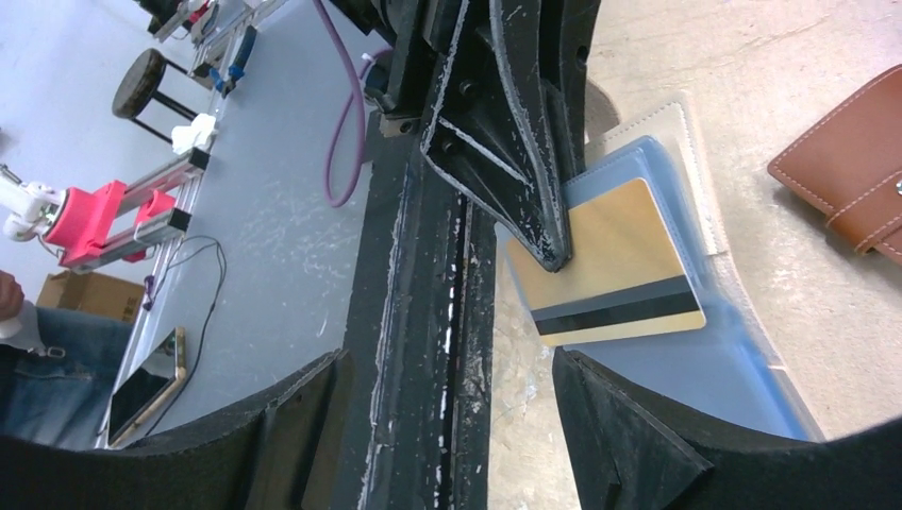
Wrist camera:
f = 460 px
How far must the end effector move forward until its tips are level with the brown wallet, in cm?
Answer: approx. 9.8 cm
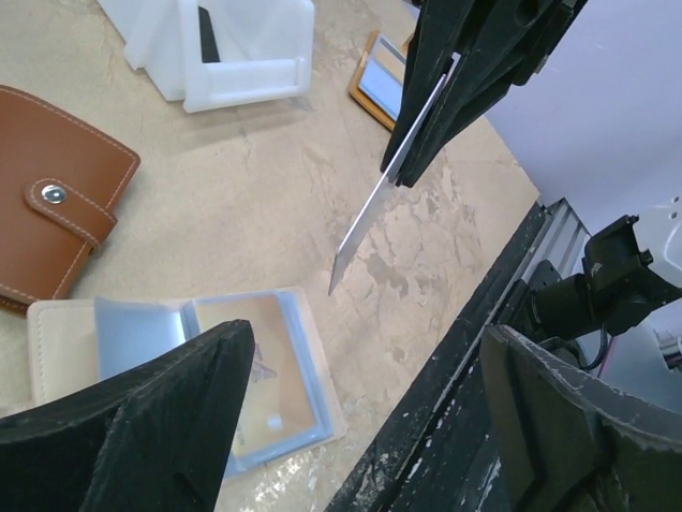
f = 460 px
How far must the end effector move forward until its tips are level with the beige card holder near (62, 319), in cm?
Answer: approx. 4.2 cm
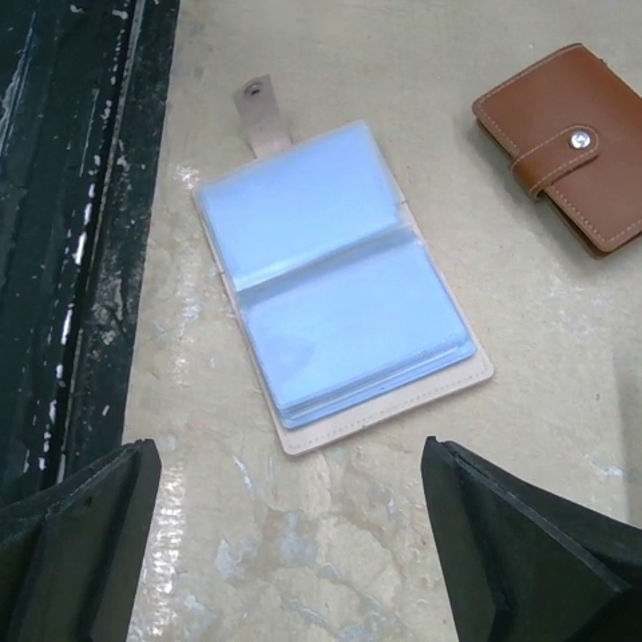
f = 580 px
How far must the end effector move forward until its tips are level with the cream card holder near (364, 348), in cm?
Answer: approx. 9.9 cm
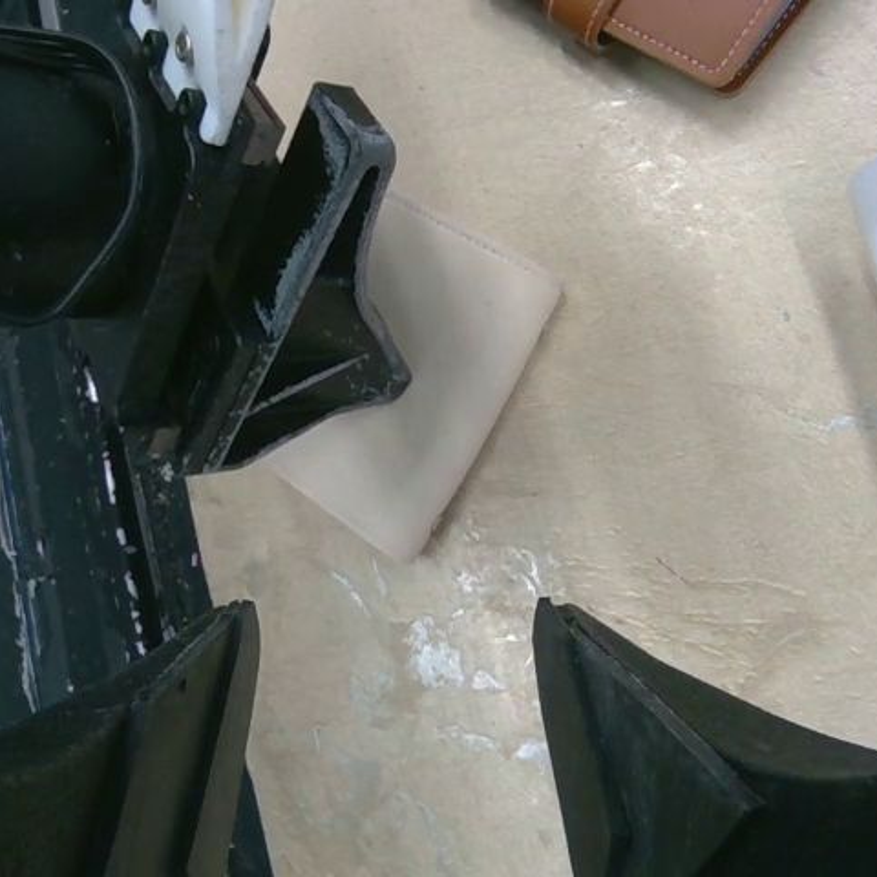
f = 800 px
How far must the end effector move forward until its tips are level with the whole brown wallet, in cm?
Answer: approx. 15.4 cm
